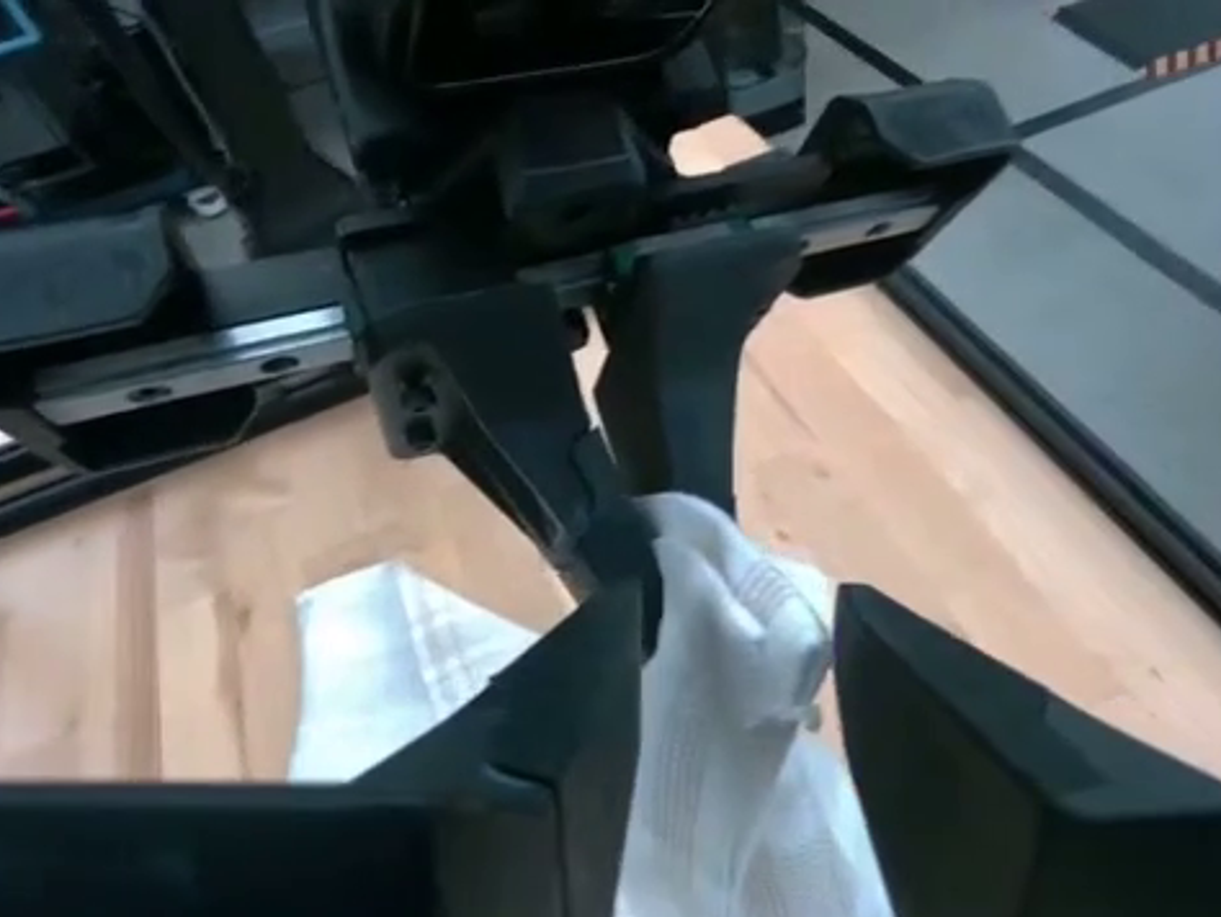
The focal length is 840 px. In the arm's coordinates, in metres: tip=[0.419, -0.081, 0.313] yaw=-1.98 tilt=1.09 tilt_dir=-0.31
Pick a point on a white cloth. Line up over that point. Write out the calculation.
White cloth: at (727, 686)
Spot straight below the gripper: (757, 667)
Error right in the picture ≈ -0.004 m
Error up in the picture ≈ 0.000 m
Picture right, in the arm's axes = (cos(yaw), sin(yaw)) = (cos(-1.98), sin(-1.98)) = (-0.398, -0.917)
Picture up, in the arm's axes = (-sin(yaw), cos(yaw)) = (0.917, -0.398)
Move = error right * picture right + error up * picture up = -0.004 * (-0.398, -0.917) + 0.000 * (0.917, -0.398) = (0.002, 0.004) m
Goal = tip + move = (0.419, -0.081) + (0.002, 0.004) = (0.421, -0.077) m
Length of the move = sqrt(0.002^2 + 0.004^2) = 0.004 m
Lined up before moving (within 0.02 m)? 0.004 < 0.02, so yes
